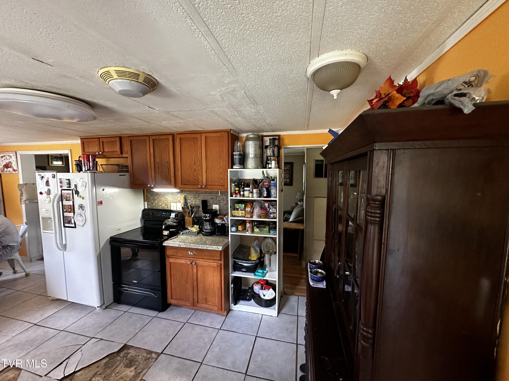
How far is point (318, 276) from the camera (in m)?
1.605
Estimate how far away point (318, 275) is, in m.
1.605
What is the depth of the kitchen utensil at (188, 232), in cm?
295.2
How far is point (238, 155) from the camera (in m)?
2.575
